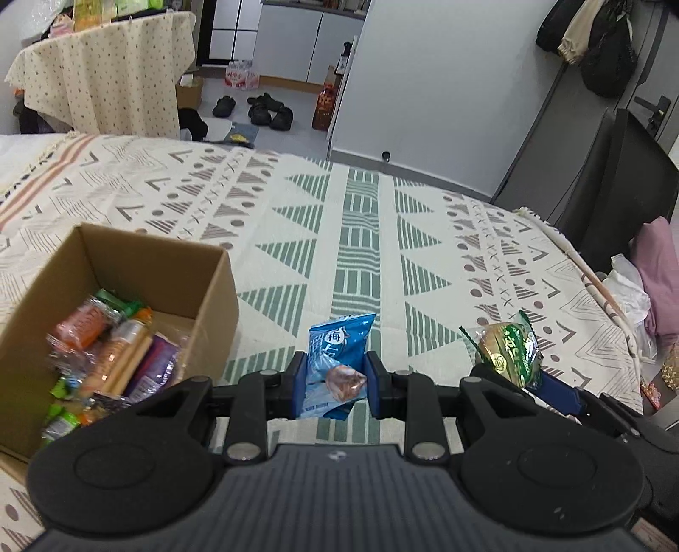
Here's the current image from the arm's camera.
Depth reading at the patterned tablecloth @ (360, 237) in millimeters?
Answer: 414
Which is the more faraway one, the blue snack packet @ (338, 365) or pixel (312, 213)?
Answer: pixel (312, 213)
quick check: pixel (335, 403) or pixel (399, 204) closer to cam?
Answer: pixel (335, 403)
which of pixel (569, 296) and pixel (465, 319) does the camera see from farther away
Answer: pixel (569, 296)
The open cardboard box @ (140, 263) is how far from the blue snack packet @ (338, 365) in millimeters?
Answer: 186
How much more distant from the viewpoint is pixel (421, 32) than the open cardboard box @ (140, 263) in millimeters?
Answer: 762
Camera distance of pixel (377, 347) in millimeters?
Answer: 301
